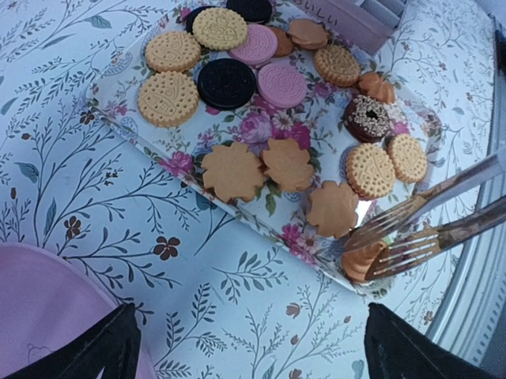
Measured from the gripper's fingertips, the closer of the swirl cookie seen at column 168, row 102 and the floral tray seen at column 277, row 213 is the floral tray.
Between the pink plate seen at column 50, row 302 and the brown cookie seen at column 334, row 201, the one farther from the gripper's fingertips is the pink plate.
